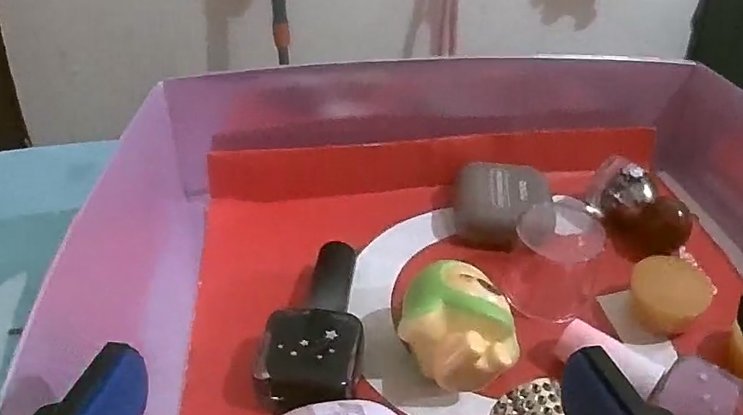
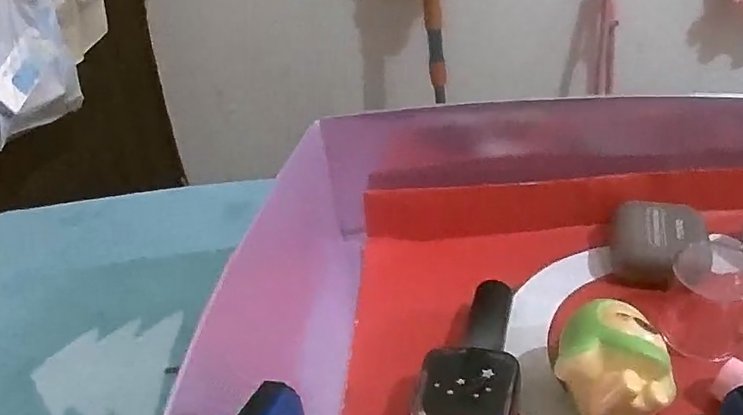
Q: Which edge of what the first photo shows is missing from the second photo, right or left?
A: Right.
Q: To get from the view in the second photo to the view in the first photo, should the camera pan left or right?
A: Right.
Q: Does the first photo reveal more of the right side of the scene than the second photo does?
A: Yes.
